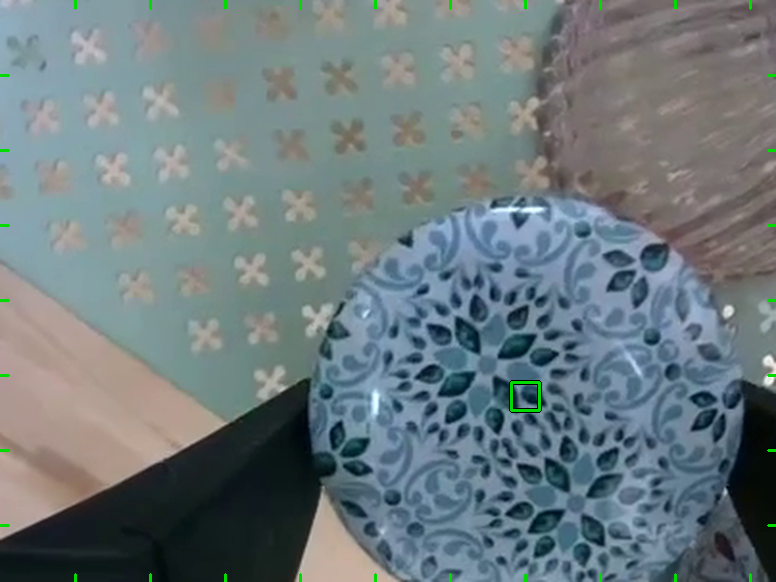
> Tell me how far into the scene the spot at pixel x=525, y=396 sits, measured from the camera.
~8.9 cm.
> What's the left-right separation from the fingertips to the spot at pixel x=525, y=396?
Left by 0.4 cm.
